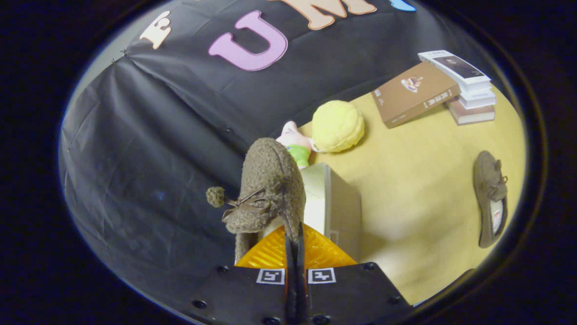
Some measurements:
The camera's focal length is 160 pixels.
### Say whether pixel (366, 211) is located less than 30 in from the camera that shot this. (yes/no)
Yes.

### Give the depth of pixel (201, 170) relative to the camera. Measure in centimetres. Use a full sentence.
From the lens, pixel (201, 170) is about 73.6 cm away.

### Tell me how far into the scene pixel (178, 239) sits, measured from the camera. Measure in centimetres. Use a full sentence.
From the lens, pixel (178, 239) is about 53.3 cm away.

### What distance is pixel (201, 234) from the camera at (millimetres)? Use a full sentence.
Relative to the camera, pixel (201, 234) sits at a depth of 629 mm.

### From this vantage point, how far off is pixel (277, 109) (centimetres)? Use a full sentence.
The distance from the camera to pixel (277, 109) is 73.9 cm.

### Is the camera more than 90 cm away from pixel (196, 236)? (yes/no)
No.

